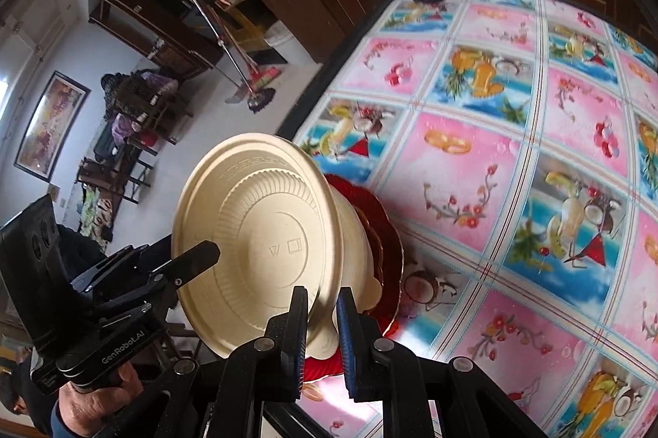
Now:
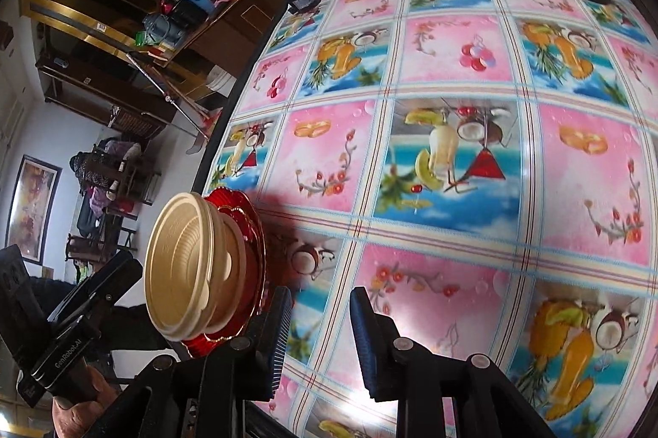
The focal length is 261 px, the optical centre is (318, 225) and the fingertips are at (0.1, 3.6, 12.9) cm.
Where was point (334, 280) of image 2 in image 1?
[451, 317]
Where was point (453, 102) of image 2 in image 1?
[585, 179]
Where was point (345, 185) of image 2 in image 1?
[480, 221]
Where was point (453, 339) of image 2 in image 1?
[534, 389]
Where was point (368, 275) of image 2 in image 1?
[486, 320]
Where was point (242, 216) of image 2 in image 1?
[364, 217]
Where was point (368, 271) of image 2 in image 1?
[486, 316]
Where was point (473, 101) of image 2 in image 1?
[599, 185]
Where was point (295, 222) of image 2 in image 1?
[416, 241]
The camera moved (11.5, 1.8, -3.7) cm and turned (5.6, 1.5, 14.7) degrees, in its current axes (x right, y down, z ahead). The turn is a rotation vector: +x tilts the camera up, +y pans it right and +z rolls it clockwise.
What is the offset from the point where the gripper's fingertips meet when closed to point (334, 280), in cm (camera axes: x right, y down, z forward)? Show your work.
Same point in image 1: (451, 317)
Lens distortion: too large to triangulate
Depth by eye ~ 22.9 cm
Right of the camera = (x - centre x) * depth / focal length = (334 - 318) * 22.9 / 261 = 1.4 cm
Down from the camera = (y - centre y) * depth / focal length = (280 - 225) * 22.9 / 261 = 4.8 cm
From the fingertips = (right, down, depth) - fingertips = (1.4, 4.8, 22.9) - (0.1, 3.6, 12.9) = (1.3, 1.2, 10.0) cm
Between the fingers? no
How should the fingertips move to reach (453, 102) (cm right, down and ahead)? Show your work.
Same point in image 1: (585, 179)
Lens distortion: too large to triangulate
Depth by eye ~ 19.8 cm
Right of the camera ~ 12.6 cm
Down from the camera ~ -11.5 cm
From the fingertips = (right, down, depth) - fingertips = (12.6, -11.5, 19.8) - (0.1, 3.6, 12.9) = (12.5, -15.1, 6.9) cm
Between the fingers? no
